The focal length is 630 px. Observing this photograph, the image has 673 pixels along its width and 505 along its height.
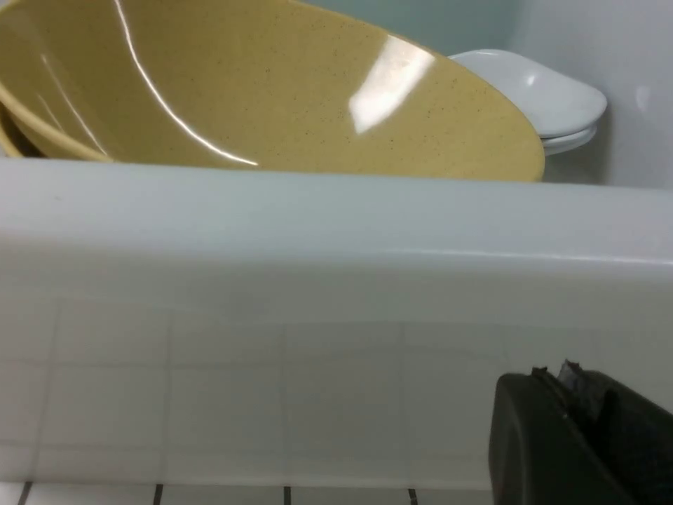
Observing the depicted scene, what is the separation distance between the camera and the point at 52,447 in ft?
0.632

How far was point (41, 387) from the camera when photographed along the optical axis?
6.56 inches

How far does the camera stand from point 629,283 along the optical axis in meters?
0.120

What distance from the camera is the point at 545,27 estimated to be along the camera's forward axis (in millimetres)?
535

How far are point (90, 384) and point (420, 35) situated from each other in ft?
1.656

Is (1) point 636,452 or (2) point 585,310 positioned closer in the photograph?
(1) point 636,452

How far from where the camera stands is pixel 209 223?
0.376 ft

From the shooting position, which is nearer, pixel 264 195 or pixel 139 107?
pixel 264 195

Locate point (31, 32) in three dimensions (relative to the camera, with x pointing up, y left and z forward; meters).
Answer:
(0.082, 0.114, 0.235)

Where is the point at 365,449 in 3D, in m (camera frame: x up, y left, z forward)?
(-0.062, -0.009, 0.198)

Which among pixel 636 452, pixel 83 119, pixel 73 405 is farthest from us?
pixel 83 119

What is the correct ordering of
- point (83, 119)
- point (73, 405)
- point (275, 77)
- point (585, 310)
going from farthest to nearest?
point (275, 77)
point (83, 119)
point (73, 405)
point (585, 310)

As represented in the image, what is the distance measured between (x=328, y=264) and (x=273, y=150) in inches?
8.18

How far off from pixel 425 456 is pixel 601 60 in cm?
34.9

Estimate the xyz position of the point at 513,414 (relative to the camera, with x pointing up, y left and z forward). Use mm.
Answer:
(-26, -29, 104)

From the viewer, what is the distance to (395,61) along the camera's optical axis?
314 millimetres

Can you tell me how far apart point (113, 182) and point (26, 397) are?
84mm

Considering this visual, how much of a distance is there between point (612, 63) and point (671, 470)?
1.332 feet

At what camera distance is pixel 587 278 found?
0.119m

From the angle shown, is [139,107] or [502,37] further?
[502,37]

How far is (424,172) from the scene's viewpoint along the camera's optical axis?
281mm

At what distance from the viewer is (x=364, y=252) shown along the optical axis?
0.374 ft

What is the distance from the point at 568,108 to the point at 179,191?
1.214 ft
